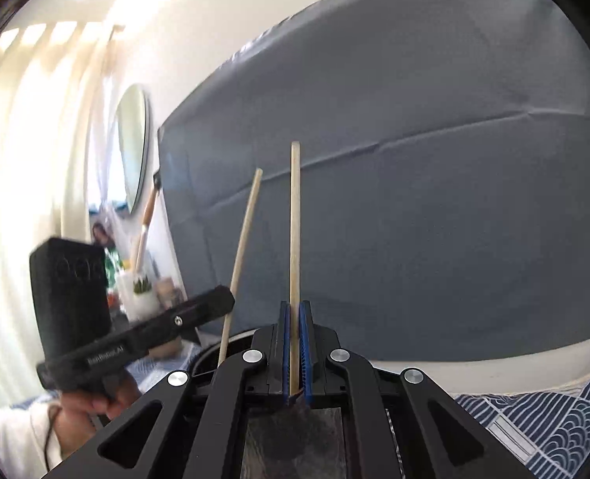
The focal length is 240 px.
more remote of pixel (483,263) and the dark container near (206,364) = pixel (483,263)
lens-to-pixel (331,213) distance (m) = 0.331
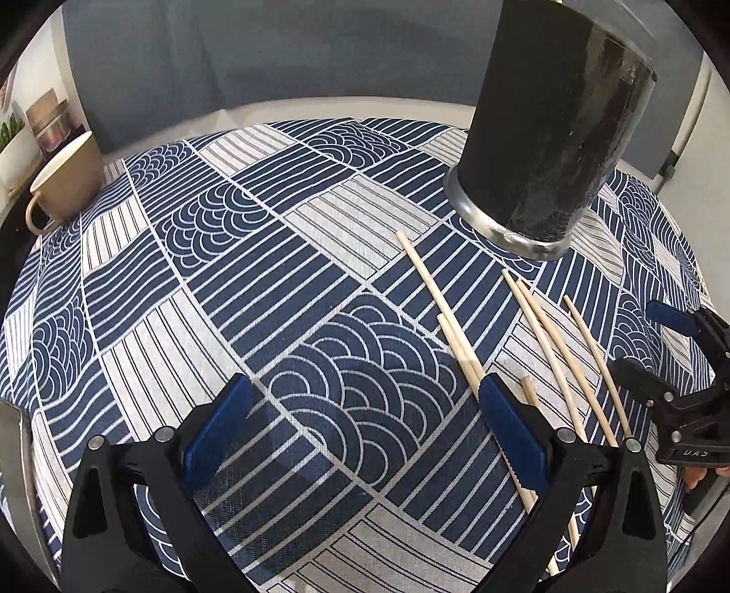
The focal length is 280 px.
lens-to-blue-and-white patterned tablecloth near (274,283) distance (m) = 0.146
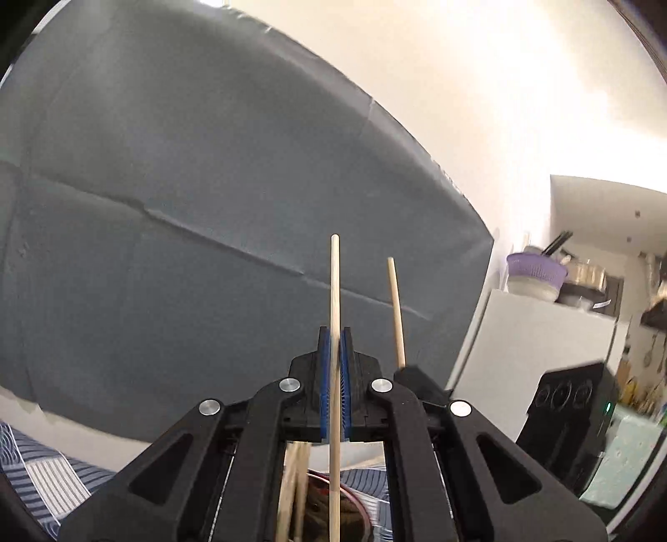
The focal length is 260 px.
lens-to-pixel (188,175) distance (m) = 0.231
